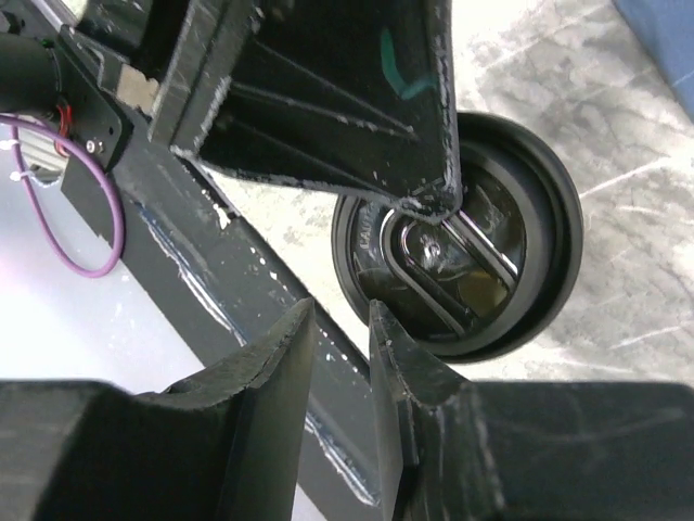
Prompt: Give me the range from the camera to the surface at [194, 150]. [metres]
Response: 0.092 metres

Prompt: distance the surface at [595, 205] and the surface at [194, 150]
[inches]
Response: 7.5 inches

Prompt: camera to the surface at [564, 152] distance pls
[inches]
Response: 8.2 inches

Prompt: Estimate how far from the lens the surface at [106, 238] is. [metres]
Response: 0.385 metres

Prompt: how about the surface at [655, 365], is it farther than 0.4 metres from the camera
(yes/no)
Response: no

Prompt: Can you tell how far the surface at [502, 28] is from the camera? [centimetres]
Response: 21.0 centimetres

